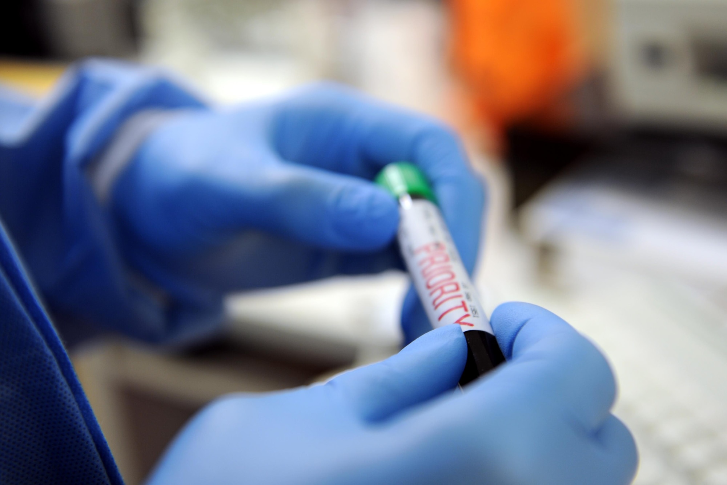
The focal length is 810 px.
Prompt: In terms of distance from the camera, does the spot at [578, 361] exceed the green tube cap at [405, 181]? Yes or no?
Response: No

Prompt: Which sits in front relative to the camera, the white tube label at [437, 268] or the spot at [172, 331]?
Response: The white tube label at [437, 268]

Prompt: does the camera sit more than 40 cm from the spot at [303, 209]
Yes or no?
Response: No

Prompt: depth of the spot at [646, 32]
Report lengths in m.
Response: ~0.335 m

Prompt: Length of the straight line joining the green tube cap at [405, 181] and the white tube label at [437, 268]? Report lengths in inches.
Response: ~1.6 in

